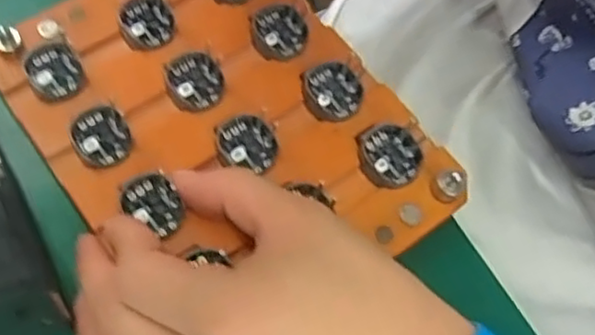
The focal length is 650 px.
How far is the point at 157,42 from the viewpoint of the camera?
29.9 cm

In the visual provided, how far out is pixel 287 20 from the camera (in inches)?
12.35

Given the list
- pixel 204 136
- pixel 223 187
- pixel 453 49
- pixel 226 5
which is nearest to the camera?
pixel 223 187

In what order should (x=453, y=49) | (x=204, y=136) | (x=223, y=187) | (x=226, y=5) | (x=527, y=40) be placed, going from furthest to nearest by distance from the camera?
(x=453, y=49) → (x=527, y=40) → (x=226, y=5) → (x=204, y=136) → (x=223, y=187)

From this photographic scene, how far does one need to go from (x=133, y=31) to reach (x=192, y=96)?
0.04 metres

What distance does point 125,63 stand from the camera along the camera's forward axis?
0.964ft

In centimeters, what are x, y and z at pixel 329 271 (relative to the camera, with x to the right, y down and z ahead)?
(1.0, 3.5, 22.1)

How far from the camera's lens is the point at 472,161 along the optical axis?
38.0cm

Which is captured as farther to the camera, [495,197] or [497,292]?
[495,197]

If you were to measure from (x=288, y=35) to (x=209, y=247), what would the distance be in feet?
0.37

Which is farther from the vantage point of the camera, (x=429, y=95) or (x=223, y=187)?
(x=429, y=95)

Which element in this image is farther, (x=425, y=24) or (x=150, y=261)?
(x=425, y=24)

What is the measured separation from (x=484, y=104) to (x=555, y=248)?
0.09m

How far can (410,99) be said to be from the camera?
40.9 cm

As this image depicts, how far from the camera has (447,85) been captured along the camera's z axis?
1.317ft

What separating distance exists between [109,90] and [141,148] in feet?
0.11

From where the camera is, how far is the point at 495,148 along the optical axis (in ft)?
1.24

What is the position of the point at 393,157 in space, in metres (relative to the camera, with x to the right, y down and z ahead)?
(0.041, -0.005, 0.295)

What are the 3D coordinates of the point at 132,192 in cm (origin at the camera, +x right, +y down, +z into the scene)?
(-7.0, 1.1, 26.6)

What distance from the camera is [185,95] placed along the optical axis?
0.951 ft

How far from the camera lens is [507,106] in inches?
14.86

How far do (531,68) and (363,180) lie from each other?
0.12 metres
